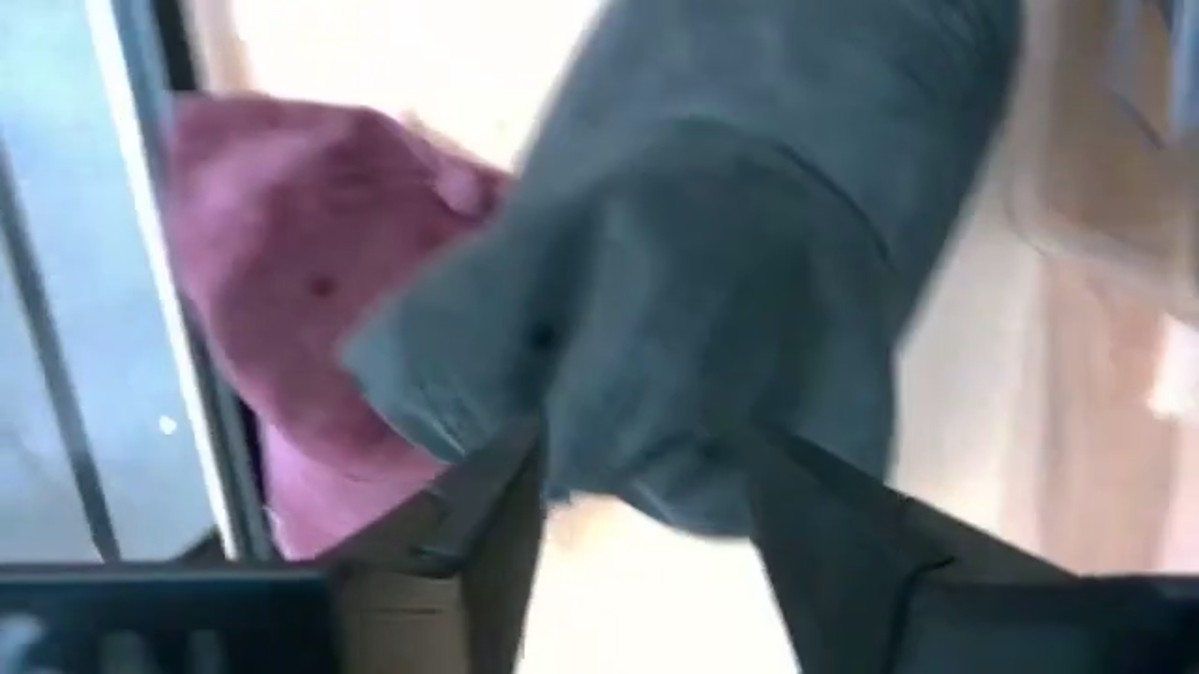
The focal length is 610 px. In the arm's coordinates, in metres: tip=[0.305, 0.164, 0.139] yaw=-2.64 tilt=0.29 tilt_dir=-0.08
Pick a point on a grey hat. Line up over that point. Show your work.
Grey hat: pixel (752, 281)
Going straight down, the gripper lands at: (693, 375)
Error right in the picture ≈ 0.014 m
Error up in the picture ≈ 0.025 m
Picture right, in the arm's axes = (cos(yaw), sin(yaw)) = (cos(-2.64), sin(-2.64)) = (-0.877, -0.481)
Picture up, in the arm's axes = (-sin(yaw), cos(yaw)) = (0.481, -0.877)
Move = error right × picture right + error up × picture up = 0.014 × (-0.877, -0.481) + 0.025 × (0.481, -0.877) = (0.000, -0.029) m
New position = tip + move = (0.305, 0.164) + (0.000, -0.029) = (0.305, 0.135) m
Length of the move = √(0.000² + (-0.029)²) = 0.029 m
Already lined up (within 0.02 m)? 0.029 ≥ 0.02, so no
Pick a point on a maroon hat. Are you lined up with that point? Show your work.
Maroon hat: pixel (298, 281)
Going straight down, the gripper lands at: (693, 375)
Error right in the picture ≈ -0.149 m
Error up in the picture ≈ 0.020 m
Picture right, in the arm's axes = (cos(yaw), sin(yaw)) = (cos(-2.64), sin(-2.64)) = (-0.877, -0.481)
Picture up, in the arm's axes = (-sin(yaw), cos(yaw)) = (0.481, -0.877)
Move = error right × picture right + error up × picture up = -0.149 × (-0.877, -0.481) + 0.020 × (0.481, -0.877) = (0.140, 0.054) m
New position = tip + move = (0.305, 0.164) + (0.140, 0.054) = (0.445, 0.218) m
Length of the move = √(0.140² + 0.054²) = 0.150 m
Lined up (within 0.02 m)? 0.150 ≥ 0.02, so no
